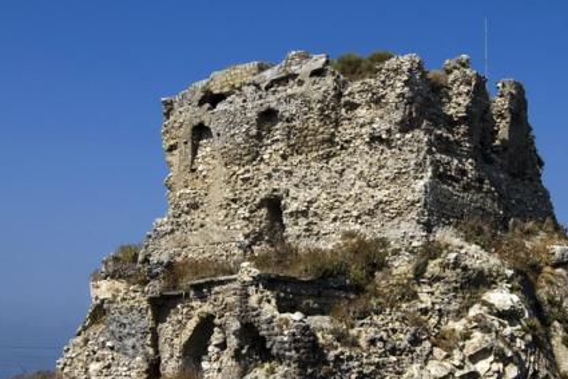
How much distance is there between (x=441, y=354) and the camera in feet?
58.0

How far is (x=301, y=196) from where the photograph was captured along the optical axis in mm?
22455

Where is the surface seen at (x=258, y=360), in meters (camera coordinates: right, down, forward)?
(-0.49, 3.35, 18.20)

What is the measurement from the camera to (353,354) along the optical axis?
694 inches

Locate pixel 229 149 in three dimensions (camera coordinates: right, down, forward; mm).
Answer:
(-1429, -1056, 24625)

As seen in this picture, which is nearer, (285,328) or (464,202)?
(285,328)

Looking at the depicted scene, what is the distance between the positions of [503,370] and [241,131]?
1019 centimetres

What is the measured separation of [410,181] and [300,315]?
4.47 metres

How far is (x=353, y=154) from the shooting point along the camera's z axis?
21.9 metres

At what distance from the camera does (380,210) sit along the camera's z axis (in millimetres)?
20838

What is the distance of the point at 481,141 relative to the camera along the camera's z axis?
23336 mm

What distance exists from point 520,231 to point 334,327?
664 cm

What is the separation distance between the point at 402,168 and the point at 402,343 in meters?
4.54

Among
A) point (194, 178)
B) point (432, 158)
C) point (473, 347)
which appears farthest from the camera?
point (194, 178)

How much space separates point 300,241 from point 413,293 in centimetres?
412

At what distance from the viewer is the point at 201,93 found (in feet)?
86.7

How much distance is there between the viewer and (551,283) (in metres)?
20.7

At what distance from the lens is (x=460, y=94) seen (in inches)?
889

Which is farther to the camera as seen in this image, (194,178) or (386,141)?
(194,178)

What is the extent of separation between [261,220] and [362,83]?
4.26m

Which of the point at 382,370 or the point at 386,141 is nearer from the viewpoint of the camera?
the point at 382,370

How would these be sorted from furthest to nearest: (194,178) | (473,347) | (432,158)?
(194,178)
(432,158)
(473,347)

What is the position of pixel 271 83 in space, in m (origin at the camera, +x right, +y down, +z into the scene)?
(-0.30, -2.76, 24.30)
